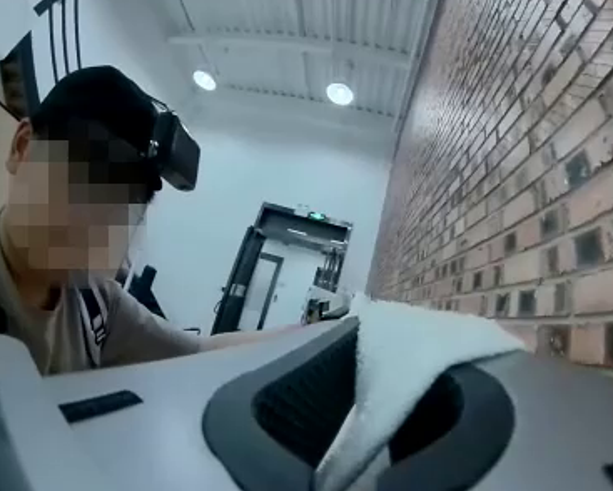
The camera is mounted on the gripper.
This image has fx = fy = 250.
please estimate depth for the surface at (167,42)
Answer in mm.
Around 4798 millimeters
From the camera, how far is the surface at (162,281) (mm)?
Around 5149 millimeters
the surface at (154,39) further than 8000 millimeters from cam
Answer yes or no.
No
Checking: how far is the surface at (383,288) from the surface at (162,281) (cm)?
Around 471.7 centimeters
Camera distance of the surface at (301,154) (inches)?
Around 210.8 inches
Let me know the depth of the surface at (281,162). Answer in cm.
Around 536.3 centimeters
